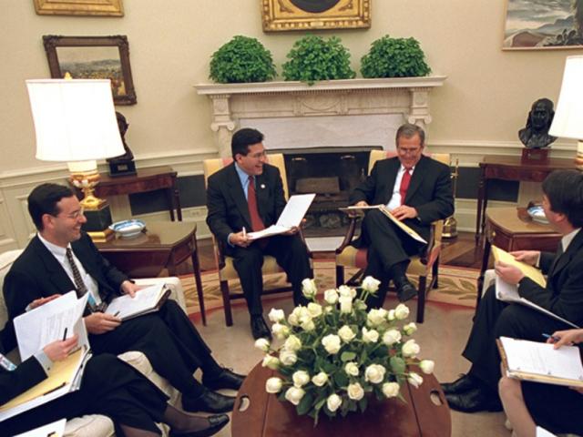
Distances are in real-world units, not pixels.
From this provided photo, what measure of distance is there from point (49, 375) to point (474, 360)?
1.73 m

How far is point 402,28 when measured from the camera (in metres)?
3.90

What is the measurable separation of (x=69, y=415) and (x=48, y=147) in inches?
53.7

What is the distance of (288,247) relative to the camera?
261cm

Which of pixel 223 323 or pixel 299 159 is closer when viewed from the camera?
pixel 223 323

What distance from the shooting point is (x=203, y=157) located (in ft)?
14.1

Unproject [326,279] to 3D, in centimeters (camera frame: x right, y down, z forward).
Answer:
(28, 48, 334)

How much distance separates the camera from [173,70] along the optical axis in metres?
4.00

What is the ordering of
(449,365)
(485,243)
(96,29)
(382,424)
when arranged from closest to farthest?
(382,424), (449,365), (485,243), (96,29)

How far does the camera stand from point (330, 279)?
10.9 ft

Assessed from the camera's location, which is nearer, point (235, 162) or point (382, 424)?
point (382, 424)

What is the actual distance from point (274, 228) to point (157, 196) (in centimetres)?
212

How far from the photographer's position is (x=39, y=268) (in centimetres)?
173

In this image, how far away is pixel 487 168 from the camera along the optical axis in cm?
370

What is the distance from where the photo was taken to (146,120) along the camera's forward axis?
4.05m

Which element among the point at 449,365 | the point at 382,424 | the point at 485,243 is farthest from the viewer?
the point at 485,243

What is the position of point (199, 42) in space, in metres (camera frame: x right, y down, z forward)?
(-0.87, -1.66, 3.96)

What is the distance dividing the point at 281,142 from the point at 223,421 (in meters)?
2.91

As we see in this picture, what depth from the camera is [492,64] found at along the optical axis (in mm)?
3850

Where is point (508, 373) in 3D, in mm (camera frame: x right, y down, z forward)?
(726, 519, 1404)

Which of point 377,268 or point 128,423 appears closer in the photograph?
point 128,423

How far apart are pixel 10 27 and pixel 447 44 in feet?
12.5

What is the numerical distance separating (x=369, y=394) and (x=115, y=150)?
1.79m
